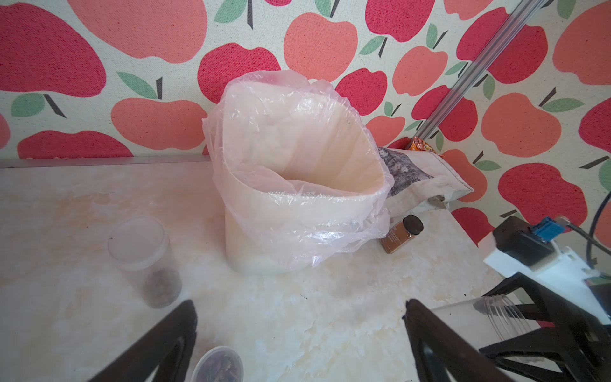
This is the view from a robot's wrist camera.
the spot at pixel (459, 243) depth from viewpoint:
64 centimeters.
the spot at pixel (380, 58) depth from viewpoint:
56 centimeters.
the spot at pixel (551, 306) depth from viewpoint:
18 centimeters.
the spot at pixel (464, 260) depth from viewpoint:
60 centimeters.
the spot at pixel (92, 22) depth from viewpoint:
33 centimeters.
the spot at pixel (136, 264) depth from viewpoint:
22 centimeters.
